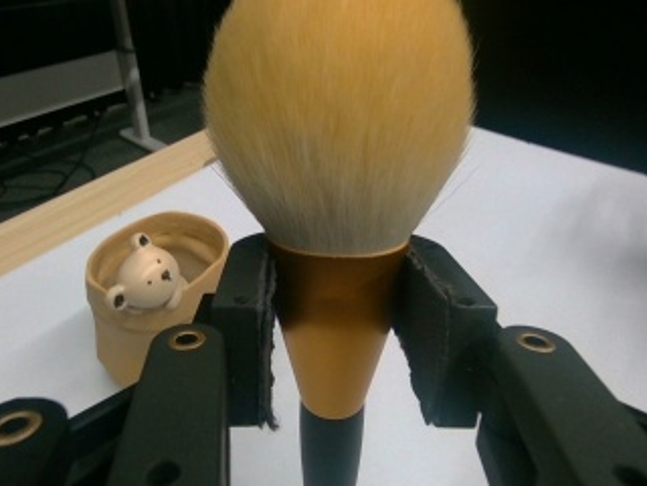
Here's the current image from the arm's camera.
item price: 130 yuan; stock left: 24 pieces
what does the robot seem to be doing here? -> gripping and holding a makeup brush
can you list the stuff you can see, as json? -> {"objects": ["makeup brush", "black gripper fingers", "tan pot", "small bear figure", "white tabletop", "wooden edge strip", "pale metal leg in the background", "cables on the floor"]}
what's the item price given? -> the item price is 130 yuan.
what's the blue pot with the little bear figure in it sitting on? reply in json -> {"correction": "the pot is tan, not blue", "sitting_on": "a white tabletop"}
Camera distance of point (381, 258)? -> Roughly 8.6 centimeters.
